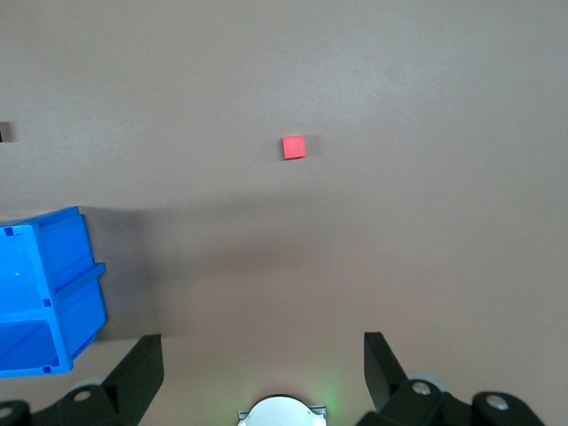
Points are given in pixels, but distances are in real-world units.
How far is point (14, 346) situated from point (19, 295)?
0.106 m

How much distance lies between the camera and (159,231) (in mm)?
643

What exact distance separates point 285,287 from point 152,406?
40.0cm

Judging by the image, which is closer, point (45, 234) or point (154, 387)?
point (154, 387)

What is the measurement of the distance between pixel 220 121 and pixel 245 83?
0.076 m

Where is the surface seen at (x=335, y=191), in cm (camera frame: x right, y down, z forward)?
(8.9, -4.1, 61.4)

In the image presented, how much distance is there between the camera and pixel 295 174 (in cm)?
61.0

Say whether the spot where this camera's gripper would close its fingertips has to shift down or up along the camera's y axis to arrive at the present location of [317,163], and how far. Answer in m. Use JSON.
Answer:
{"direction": "up", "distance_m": 0.149}

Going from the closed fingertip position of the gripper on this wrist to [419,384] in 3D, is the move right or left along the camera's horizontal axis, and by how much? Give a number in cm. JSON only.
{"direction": "right", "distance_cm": 5.2}

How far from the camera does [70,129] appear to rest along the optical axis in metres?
0.608

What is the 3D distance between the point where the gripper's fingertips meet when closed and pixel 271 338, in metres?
0.552

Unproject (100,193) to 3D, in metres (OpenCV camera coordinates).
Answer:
(-0.343, -0.038, 0.631)

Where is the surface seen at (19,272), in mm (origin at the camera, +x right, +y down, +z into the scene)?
(-520, 114, 665)

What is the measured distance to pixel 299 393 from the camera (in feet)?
2.325

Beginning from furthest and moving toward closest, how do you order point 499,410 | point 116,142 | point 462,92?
point 116,142, point 462,92, point 499,410

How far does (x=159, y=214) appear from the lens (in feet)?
2.085

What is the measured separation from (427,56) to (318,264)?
15.79 inches

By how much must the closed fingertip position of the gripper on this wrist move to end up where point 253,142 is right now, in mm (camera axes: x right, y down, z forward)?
(-46, -186, 437)

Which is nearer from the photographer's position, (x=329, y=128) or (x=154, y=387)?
(x=154, y=387)

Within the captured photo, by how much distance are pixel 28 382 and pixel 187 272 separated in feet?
1.461

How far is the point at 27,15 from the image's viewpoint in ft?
1.869

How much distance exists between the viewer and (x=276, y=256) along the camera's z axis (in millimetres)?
645

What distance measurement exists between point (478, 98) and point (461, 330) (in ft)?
1.415

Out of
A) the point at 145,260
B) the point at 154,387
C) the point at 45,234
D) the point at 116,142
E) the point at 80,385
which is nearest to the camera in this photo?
the point at 154,387

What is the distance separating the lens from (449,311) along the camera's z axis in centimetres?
65.5

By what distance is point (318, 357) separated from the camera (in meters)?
0.688

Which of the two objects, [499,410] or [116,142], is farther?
[116,142]
